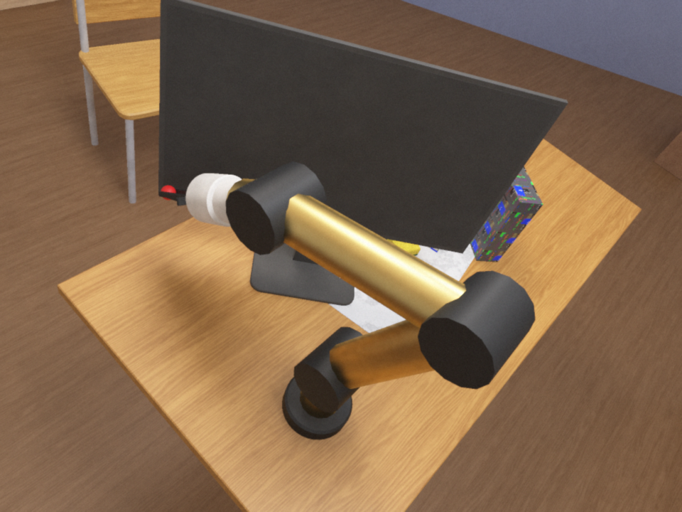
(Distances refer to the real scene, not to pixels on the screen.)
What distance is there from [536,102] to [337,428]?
2.022 feet

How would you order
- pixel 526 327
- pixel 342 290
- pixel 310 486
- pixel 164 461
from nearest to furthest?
pixel 526 327, pixel 310 486, pixel 342 290, pixel 164 461

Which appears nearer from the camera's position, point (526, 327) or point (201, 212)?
point (526, 327)

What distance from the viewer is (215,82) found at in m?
0.799

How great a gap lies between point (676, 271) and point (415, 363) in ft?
9.432

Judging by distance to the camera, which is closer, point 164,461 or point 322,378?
point 322,378

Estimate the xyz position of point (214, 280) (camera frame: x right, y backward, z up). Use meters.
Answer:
(-0.252, -1.066, -0.049)

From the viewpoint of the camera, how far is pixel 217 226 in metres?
1.153

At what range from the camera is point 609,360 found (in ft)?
7.841

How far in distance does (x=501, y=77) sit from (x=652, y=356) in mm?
2204

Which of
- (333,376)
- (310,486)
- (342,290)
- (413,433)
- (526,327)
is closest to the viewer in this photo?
(526,327)

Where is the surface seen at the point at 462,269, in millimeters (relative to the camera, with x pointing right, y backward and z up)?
(288, -1269, -31)

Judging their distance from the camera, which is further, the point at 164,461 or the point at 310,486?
the point at 164,461

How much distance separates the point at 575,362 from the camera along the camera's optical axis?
91.74 inches

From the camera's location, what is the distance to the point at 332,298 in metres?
1.102

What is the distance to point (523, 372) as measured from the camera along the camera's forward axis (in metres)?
2.219

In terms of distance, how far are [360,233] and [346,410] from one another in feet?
1.347

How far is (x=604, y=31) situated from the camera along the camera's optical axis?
4.133 meters

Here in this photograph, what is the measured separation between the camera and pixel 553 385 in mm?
2218

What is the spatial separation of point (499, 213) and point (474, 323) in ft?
2.380

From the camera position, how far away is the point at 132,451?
5.364 ft

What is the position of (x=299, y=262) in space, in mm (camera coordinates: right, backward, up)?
(-89, -1138, -13)

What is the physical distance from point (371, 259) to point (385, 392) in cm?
46.7
